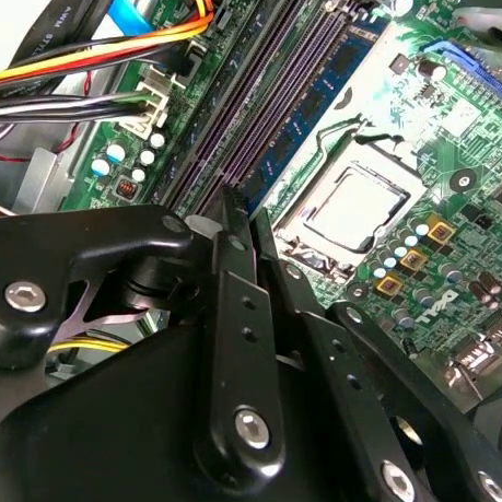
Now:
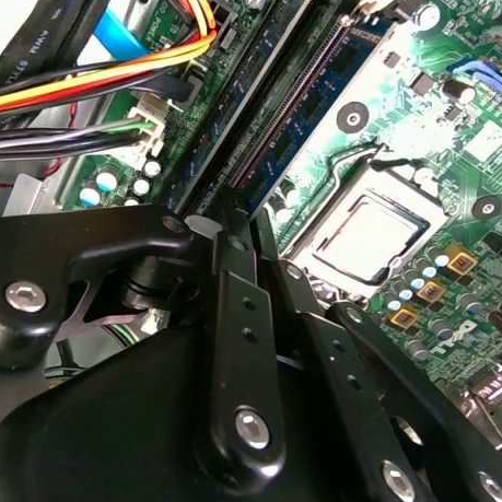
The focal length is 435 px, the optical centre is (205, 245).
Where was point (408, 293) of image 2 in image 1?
[392, 261]
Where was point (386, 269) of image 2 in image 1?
[371, 238]
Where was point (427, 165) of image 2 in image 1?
[406, 140]
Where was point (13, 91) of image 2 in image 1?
[40, 60]
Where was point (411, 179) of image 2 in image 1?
[392, 153]
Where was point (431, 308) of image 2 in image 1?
[415, 278]
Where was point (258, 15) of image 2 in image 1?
[251, 2]
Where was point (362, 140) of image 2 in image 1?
[347, 116]
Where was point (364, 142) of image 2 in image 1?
[349, 118]
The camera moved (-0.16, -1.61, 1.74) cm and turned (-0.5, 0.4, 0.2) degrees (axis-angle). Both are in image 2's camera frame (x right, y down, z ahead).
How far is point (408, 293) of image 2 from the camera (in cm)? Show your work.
In image 1: (392, 261)
Lens distortion: small
With the camera's turn undone = (392, 261) rotated by (0.5, -0.4, -0.2) degrees = (388, 257)
Disparity in y = 257 - 293 = -36 px
Pixels from centre = 257 - 245 = 12 px
Depth = (focal length * move down - pixels from centre * move ahead) / disparity = (435 * (-1.61) - 12 * 1.74) / (-36) = (-700.35 - 20.88) / (-36) = -721.23 / (-36) = 20.0 cm
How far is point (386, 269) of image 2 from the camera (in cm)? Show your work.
In image 1: (371, 238)
Lens distortion: small
With the camera's turn undone = (371, 238) rotated by (0.5, -0.4, -0.2) degrees = (368, 234)
Disparity in y = 234 - 269 = -35 px
Pixels from centre = 234 - 245 = -11 px
Depth = (focal length * move down - pixels from centre * move ahead) / disparity = (435 * (-1.61) - (-11) * 1.74) / (-35) = (-700.35 - (-19.14)) / (-35) = -681.21 / (-35) = 19.5 cm
